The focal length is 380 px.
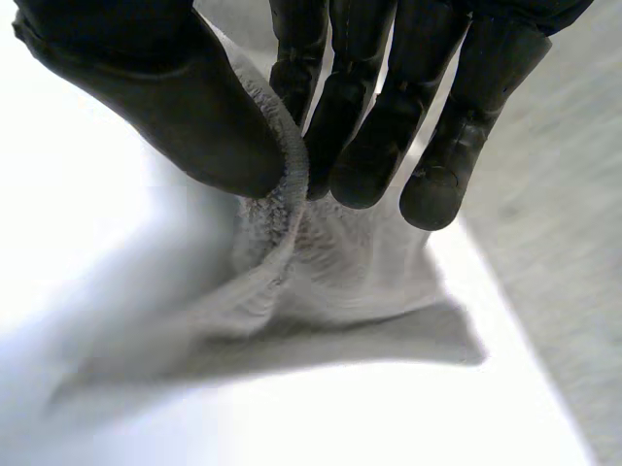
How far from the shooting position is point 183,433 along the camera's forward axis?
0.622ft

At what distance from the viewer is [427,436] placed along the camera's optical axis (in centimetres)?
31.3

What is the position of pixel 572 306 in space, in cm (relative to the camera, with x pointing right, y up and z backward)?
(35.0, -10.1, -50.0)

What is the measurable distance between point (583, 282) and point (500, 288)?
0.337ft

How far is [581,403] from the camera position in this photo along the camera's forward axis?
0.500 metres

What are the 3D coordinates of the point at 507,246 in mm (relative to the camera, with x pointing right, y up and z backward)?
(288, -24, -548)

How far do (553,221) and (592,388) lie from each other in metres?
0.222

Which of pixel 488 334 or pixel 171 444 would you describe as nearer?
pixel 171 444

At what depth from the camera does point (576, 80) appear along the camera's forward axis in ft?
1.593

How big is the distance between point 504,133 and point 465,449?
417 mm

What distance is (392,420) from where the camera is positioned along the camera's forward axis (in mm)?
296

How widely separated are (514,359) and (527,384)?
0.033 meters

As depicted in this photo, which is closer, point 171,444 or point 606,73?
point 171,444

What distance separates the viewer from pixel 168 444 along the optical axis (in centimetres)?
18.3

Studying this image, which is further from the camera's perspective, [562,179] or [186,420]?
[562,179]

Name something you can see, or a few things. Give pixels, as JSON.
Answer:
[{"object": "cloth", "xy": [330, 263]}]

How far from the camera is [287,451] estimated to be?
22.2 centimetres

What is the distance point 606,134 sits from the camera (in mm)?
469
